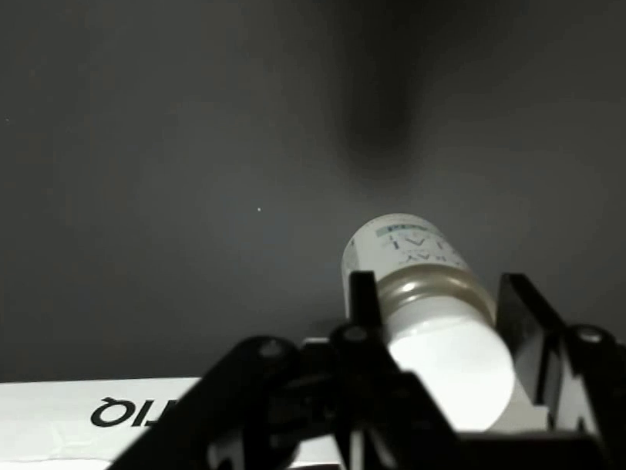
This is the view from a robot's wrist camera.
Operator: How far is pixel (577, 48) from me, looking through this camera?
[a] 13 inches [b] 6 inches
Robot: [a] 13 inches
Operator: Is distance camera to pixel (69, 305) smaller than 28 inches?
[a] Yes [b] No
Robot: [a] Yes
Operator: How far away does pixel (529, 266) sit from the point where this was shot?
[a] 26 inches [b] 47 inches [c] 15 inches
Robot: [c] 15 inches
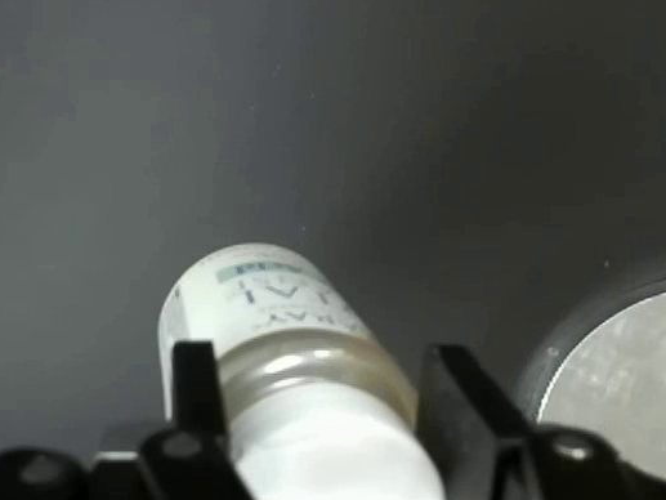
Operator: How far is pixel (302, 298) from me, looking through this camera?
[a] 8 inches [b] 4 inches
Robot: [a] 8 inches
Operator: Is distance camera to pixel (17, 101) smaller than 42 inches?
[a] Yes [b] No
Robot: [a] Yes
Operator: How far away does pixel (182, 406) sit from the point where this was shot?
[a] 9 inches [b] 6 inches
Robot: [b] 6 inches
